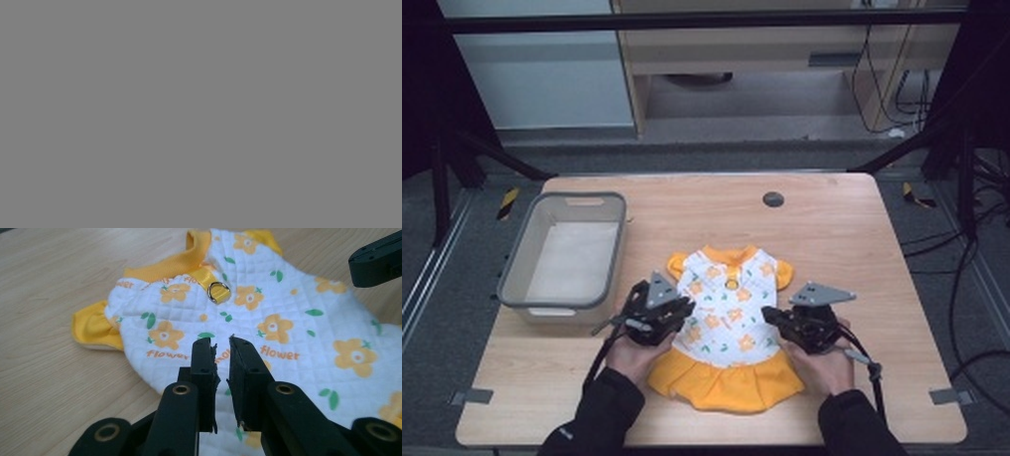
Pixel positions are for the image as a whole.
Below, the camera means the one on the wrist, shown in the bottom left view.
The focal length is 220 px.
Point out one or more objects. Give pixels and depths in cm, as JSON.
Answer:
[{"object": "yellow strap", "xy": [218, 291], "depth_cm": 20.8}]

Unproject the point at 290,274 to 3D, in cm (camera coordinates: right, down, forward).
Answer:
(9.2, -7.0, 22.4)

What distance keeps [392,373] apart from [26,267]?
1.271ft

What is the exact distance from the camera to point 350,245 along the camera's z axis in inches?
10.76

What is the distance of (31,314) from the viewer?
22.0 centimetres

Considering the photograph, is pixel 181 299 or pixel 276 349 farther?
pixel 181 299

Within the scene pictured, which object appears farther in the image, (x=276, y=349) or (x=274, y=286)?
(x=274, y=286)

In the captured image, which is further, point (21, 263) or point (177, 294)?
point (21, 263)

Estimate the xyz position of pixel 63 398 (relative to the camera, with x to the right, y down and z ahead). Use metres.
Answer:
(-0.109, 0.045, 0.168)

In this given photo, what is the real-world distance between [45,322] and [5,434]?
10.5cm

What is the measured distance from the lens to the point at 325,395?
6.01 inches

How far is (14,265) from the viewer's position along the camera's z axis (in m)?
0.27

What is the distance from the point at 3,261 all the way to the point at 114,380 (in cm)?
24.6

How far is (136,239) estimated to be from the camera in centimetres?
29.4

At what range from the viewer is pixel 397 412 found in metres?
0.14

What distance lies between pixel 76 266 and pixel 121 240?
0.07 m

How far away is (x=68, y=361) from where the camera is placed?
0.19 meters

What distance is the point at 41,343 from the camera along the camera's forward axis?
7.81 inches
